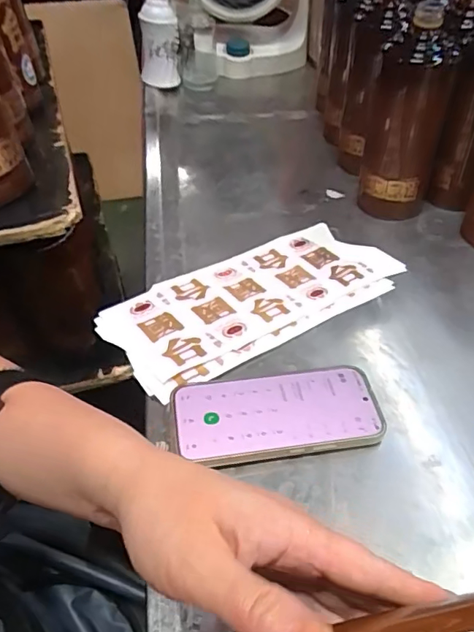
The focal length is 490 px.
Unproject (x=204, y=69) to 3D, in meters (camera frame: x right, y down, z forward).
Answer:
(-0.045, -0.362, 0.879)

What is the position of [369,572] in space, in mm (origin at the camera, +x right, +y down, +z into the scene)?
(56, 111, 185)

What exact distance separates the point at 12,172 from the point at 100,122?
1427 mm

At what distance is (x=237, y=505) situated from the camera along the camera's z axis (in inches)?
7.61

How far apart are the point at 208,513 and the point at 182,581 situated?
2.8 cm

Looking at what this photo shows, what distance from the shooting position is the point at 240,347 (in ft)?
1.415

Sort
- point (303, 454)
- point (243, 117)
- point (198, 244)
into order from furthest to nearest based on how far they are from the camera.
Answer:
point (243, 117)
point (198, 244)
point (303, 454)

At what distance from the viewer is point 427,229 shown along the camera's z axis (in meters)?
0.582

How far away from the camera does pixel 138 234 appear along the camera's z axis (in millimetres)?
1938

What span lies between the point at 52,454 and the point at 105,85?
1.708 meters

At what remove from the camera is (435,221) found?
23.54 inches

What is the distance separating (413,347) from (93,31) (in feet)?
5.210

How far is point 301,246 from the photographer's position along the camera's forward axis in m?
0.554

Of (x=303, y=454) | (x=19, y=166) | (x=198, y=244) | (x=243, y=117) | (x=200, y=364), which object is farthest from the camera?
(x=243, y=117)

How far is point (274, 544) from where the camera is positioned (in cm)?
18.4

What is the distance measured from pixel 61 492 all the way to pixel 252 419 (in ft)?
0.505

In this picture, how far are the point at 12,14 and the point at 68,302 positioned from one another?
0.284 m

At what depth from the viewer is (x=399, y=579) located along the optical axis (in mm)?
187

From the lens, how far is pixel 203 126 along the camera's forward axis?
78.5 cm

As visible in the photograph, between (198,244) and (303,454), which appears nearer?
(303,454)

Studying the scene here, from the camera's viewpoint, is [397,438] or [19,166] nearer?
[397,438]

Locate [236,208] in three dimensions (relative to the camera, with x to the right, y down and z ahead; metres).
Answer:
(0.003, -0.112, 0.622)
